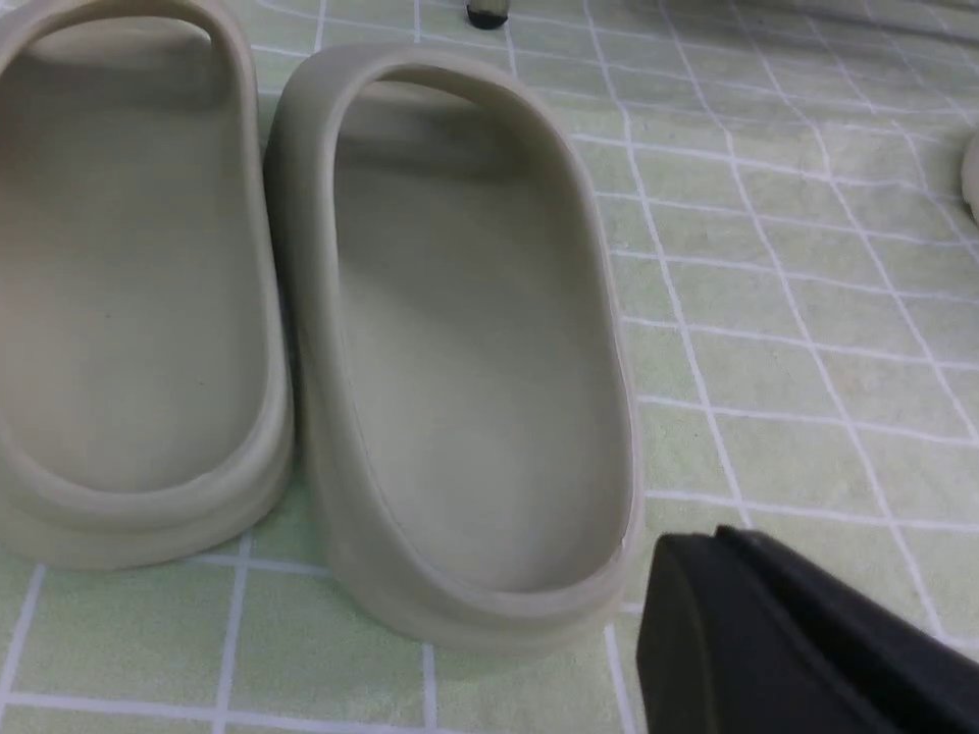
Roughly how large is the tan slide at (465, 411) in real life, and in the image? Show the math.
Actual size: about 16.6 cm
Edge pixels: (413, 45), (501, 654)
Size in the image = sqrt((501 - 413)^2 + (654 - 45)^2) = 615 px
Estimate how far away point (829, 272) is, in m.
0.369
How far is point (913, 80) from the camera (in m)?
0.518
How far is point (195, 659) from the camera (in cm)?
22.1
